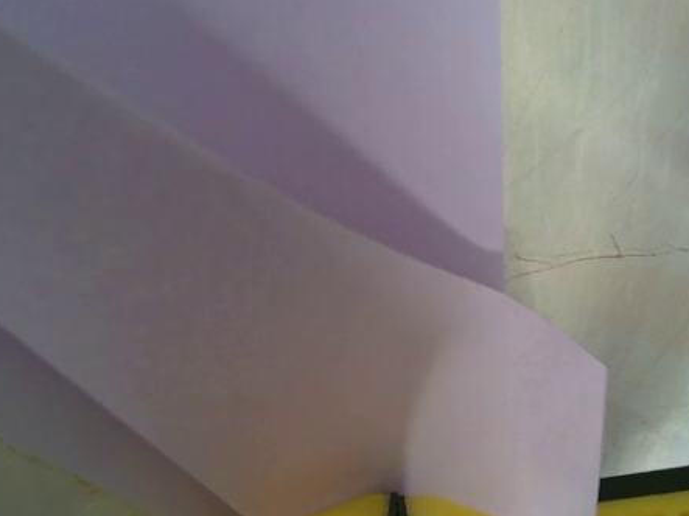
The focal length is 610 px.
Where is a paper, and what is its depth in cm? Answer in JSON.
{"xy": [299, 362], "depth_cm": 8.1}
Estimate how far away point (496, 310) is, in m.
0.100
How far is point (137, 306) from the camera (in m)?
0.065
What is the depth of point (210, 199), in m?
0.067
